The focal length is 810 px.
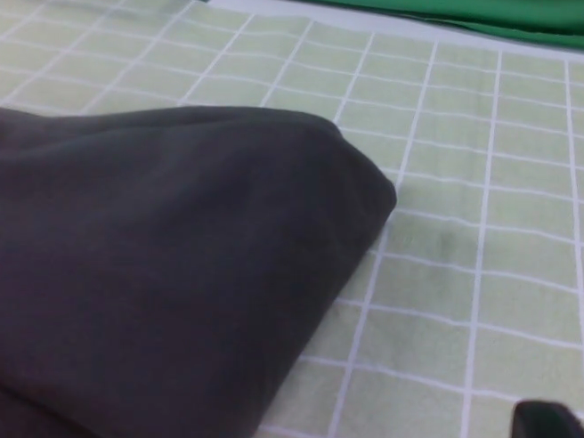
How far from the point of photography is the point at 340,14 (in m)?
0.654

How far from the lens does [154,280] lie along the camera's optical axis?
0.288m

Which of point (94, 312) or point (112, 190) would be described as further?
point (112, 190)

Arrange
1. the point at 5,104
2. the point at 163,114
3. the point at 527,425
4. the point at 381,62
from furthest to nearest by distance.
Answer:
1. the point at 381,62
2. the point at 5,104
3. the point at 163,114
4. the point at 527,425

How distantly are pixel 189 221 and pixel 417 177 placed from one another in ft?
0.578

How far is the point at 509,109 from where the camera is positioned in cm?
52.2

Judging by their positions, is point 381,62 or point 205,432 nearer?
point 205,432

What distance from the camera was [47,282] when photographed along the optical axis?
0.937 feet

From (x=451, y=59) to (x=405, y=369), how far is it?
32.9 cm

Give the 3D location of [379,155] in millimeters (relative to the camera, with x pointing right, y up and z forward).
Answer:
(51, 37, 468)

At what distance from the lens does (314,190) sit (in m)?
0.345

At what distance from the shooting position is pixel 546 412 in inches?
3.99

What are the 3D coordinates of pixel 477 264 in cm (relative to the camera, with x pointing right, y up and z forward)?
(8.9, -2.2, 38.1)

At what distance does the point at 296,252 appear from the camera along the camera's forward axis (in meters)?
0.319

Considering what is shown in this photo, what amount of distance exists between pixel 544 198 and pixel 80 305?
0.865ft

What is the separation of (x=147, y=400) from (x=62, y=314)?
4.5 cm

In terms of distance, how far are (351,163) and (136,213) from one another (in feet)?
0.355

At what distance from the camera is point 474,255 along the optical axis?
1.270 feet

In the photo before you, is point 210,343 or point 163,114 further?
point 163,114

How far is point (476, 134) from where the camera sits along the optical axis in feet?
1.615

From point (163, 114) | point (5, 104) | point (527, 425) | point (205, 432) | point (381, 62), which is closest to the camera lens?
point (527, 425)

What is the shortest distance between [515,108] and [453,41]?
0.117 meters

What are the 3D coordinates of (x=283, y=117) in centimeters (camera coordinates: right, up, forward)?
(-0.4, 4.8, 38.5)
